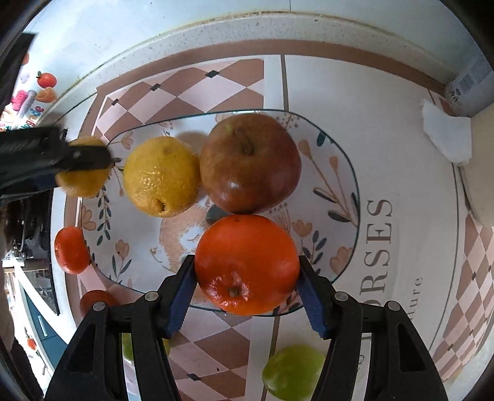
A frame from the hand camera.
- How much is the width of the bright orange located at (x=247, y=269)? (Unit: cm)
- around 5.8 cm
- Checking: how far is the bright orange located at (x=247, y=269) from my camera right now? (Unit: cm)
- around 9.1 cm
